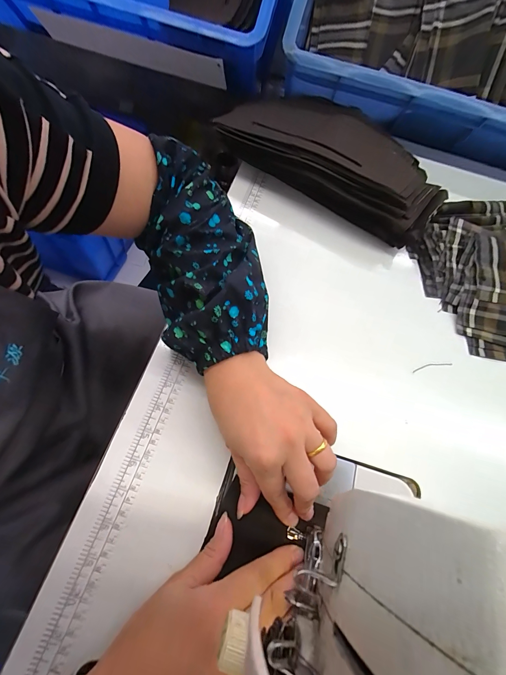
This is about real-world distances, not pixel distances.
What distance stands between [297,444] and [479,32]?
2.092 ft

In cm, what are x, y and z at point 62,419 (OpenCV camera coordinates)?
(-25.2, 10.8, 37.2)

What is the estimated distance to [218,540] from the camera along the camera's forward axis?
230 mm

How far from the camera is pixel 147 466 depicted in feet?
0.851

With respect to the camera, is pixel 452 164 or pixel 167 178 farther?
pixel 452 164

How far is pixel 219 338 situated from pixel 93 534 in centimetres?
19.4

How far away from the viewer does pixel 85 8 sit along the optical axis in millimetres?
421

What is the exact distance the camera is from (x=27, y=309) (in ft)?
0.837

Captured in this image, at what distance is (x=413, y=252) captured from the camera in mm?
386

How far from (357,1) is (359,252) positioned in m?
0.429

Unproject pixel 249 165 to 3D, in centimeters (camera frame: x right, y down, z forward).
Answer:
(-0.5, -24.5, 40.0)

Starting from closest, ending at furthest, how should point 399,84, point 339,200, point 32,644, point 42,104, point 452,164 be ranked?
point 42,104, point 32,644, point 339,200, point 399,84, point 452,164

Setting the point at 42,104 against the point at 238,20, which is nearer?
the point at 42,104

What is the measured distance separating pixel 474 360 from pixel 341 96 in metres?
0.441

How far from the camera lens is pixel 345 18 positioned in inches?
17.56

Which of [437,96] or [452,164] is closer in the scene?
[437,96]

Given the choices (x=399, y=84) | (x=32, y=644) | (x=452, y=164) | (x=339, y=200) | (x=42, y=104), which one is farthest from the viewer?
(x=452, y=164)

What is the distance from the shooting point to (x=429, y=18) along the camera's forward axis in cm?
44.7

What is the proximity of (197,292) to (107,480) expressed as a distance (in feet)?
0.607

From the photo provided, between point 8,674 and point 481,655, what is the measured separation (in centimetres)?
31.2

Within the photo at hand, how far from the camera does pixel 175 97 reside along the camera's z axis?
0.504m

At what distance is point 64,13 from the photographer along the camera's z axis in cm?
43.5

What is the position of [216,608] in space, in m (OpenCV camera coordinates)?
(-0.024, 0.177, 0.185)
